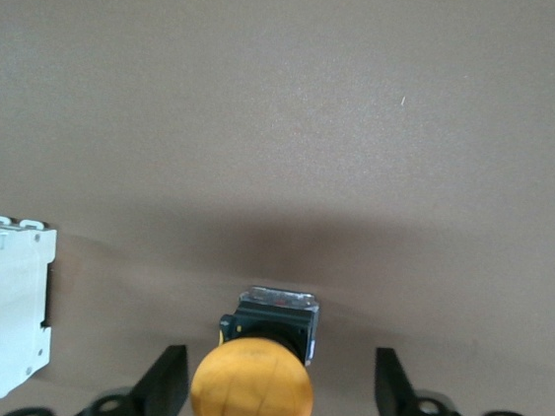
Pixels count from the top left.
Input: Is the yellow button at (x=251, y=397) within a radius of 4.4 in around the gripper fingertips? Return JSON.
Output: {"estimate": true}
